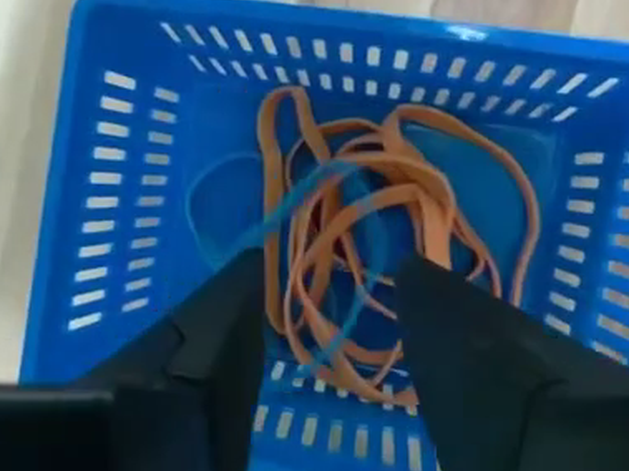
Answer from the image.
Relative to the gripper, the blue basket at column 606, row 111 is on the right.
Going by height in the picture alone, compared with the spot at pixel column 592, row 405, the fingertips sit higher.
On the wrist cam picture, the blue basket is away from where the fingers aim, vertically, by 27 mm up.
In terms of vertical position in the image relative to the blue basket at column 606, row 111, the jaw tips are further down.
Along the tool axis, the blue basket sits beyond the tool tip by 41 mm.
